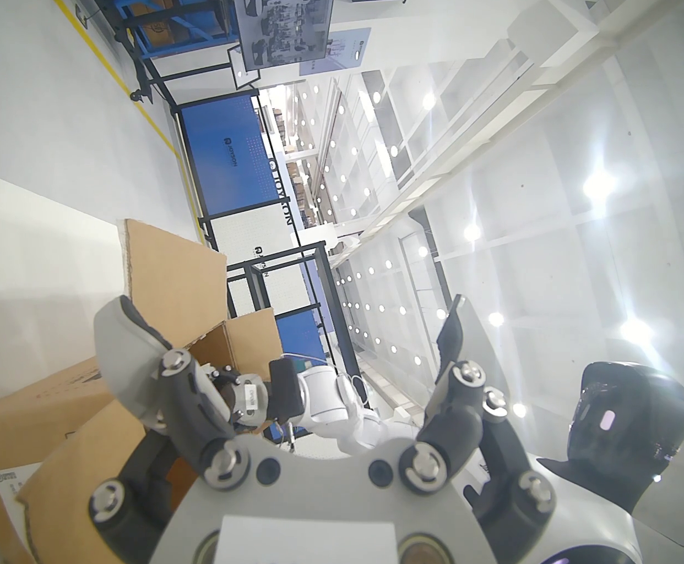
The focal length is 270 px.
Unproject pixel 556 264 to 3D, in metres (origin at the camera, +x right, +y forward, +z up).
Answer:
(3.200, 3.993, 0.264)

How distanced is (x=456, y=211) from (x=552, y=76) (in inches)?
92.90

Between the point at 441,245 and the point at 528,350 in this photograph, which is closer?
the point at 528,350

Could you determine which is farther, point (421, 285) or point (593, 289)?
point (421, 285)

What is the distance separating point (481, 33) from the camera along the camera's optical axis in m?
3.135

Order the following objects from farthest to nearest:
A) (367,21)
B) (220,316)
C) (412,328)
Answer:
(412,328)
(367,21)
(220,316)

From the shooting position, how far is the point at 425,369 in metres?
6.262

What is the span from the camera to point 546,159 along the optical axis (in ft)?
12.604

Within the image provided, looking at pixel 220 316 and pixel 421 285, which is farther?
pixel 421 285

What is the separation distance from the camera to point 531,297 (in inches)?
172.04

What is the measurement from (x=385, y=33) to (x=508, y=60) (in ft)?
6.944

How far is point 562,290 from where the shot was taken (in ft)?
13.064

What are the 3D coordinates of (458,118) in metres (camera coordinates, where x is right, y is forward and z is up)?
(1.984, 4.527, 2.783)

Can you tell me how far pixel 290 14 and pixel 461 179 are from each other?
3957mm

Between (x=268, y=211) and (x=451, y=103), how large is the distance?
3.897 metres

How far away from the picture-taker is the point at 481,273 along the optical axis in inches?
193.45

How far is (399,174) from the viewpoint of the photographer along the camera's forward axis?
5751mm

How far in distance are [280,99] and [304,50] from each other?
2.695 meters

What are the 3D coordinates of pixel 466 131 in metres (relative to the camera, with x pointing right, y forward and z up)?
(1.985, 4.242, 2.399)

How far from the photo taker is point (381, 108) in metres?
5.393

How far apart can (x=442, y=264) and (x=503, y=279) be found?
1234mm

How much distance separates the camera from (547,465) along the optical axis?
18.94 inches

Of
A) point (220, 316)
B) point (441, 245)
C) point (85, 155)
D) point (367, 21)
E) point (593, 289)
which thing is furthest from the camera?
point (441, 245)
